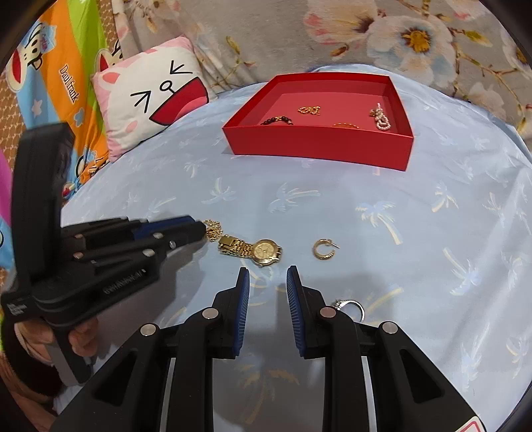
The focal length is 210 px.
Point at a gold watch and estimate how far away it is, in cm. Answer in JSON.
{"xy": [265, 252], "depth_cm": 16.5}
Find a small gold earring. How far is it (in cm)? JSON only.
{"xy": [328, 242], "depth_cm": 16.4}
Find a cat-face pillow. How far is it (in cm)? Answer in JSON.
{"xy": [143, 93], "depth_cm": 40.6}
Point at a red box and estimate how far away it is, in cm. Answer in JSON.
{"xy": [346, 96], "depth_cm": 33.3}
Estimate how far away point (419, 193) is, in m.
0.176
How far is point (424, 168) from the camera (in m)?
0.198
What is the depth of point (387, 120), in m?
0.243
